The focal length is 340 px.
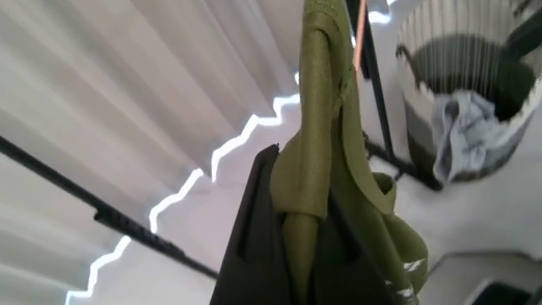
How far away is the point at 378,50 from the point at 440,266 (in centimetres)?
113.8

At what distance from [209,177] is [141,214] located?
0.35m

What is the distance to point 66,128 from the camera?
3.758 ft

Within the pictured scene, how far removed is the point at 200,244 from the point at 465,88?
117.8 centimetres

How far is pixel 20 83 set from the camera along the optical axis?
3.252ft

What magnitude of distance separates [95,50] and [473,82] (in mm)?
1281

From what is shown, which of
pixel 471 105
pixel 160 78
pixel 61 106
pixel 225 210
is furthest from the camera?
pixel 225 210

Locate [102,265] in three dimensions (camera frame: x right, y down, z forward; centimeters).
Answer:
(-78.8, 52.7, 151.4)

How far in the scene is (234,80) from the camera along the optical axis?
4.843ft

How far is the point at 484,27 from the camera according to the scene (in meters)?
1.06

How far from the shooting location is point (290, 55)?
160.0 centimetres

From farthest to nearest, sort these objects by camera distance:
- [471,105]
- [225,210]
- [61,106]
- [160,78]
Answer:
[225,210] > [160,78] > [61,106] > [471,105]

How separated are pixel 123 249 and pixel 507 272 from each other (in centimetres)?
144.6

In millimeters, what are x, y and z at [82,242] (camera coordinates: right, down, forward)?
(-818, 390, 1407)

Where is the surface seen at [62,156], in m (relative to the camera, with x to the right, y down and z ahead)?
(-0.752, 0.013, 1.182)

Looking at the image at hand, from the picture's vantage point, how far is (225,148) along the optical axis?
64.63 inches

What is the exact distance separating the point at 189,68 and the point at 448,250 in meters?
1.11

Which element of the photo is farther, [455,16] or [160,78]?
[160,78]

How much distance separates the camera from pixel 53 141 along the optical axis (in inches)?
44.79

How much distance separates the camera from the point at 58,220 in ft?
4.23

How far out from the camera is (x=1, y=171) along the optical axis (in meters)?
1.07

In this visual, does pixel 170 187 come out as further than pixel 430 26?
Yes

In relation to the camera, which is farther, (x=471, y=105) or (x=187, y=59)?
(x=187, y=59)
